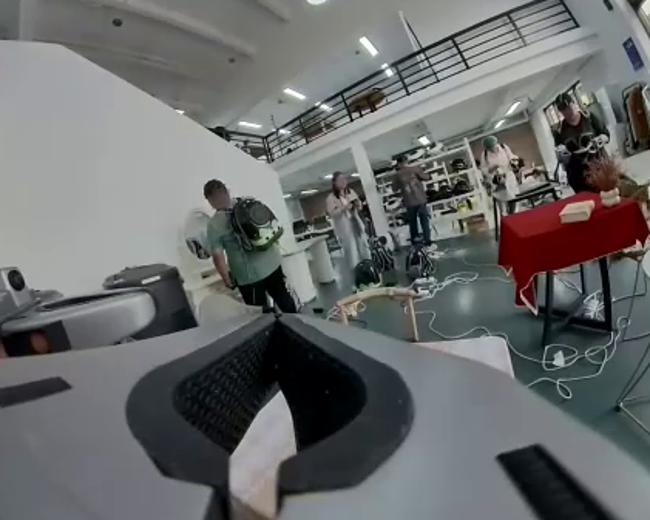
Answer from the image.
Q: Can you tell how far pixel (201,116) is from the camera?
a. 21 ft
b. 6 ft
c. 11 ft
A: a.
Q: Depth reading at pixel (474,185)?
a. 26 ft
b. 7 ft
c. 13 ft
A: c.
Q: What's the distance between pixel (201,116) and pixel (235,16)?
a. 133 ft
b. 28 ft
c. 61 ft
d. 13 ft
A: d.
